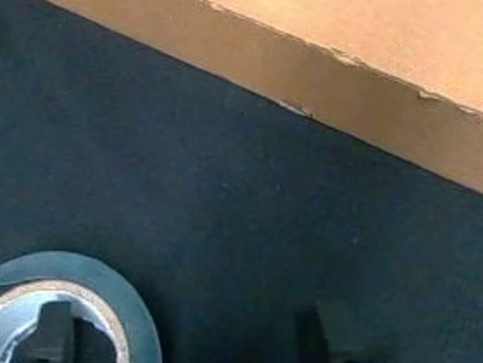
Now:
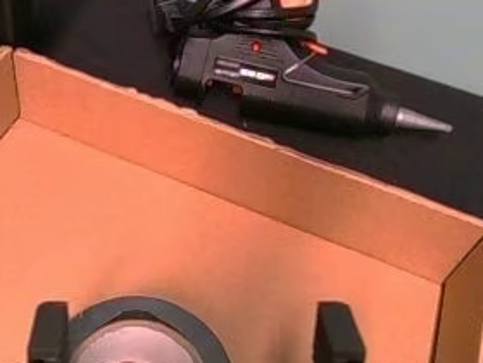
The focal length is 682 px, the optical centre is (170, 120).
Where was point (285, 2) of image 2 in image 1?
out of view
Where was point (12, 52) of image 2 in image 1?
out of view
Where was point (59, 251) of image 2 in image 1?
out of view
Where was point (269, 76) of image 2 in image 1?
out of view
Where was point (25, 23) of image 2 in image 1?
out of view
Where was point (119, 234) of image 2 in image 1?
out of view
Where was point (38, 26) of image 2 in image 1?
out of view
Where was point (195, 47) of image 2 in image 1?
out of view
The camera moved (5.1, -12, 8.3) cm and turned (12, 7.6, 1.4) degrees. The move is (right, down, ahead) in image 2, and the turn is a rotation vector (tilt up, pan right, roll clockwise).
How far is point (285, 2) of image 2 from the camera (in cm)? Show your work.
In image 1: out of view, so can't triangulate
Depth ~ 29.5 cm
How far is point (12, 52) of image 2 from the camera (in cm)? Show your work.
In image 1: out of view, so can't triangulate
Depth ~ 27.8 cm
